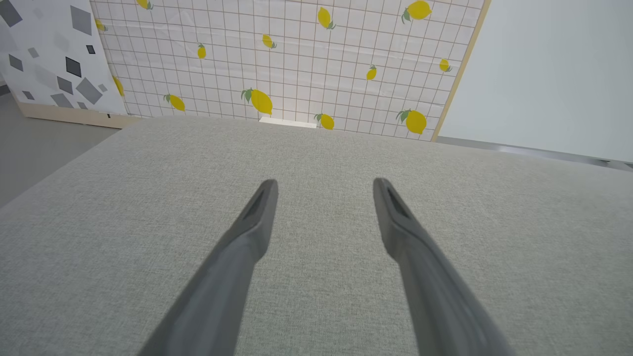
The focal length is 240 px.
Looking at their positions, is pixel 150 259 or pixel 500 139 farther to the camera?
pixel 500 139

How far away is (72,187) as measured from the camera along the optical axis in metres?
0.257

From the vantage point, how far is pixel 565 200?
0.306 metres

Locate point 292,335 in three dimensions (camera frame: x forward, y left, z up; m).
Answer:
(0.158, 0.015, -0.112)

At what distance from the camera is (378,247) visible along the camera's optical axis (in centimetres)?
21.5

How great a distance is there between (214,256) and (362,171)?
261mm

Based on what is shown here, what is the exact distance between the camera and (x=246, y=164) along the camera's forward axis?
0.999 ft

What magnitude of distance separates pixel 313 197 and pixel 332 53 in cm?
68.7

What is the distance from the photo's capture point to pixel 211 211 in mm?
235

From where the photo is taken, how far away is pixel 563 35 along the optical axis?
848 millimetres

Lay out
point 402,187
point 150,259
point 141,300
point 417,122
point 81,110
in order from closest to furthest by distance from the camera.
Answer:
1. point 141,300
2. point 150,259
3. point 402,187
4. point 417,122
5. point 81,110

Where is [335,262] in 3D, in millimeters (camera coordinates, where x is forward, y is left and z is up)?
(200, -16, -79)

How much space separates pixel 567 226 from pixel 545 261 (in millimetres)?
84

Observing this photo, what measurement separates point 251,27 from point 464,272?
0.861 m

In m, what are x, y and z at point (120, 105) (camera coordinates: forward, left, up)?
(0.981, 0.813, 0.266)

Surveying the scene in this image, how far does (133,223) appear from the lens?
0.218 metres

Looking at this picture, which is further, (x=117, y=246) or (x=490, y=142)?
(x=490, y=142)

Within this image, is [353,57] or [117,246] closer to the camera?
[117,246]

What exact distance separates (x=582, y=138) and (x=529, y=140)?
256 mm

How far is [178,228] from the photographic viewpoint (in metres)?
0.217

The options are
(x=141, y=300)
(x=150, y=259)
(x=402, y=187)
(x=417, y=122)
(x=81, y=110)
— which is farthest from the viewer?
(x=81, y=110)

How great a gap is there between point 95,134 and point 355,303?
132.5 centimetres

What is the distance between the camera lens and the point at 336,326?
16.3cm
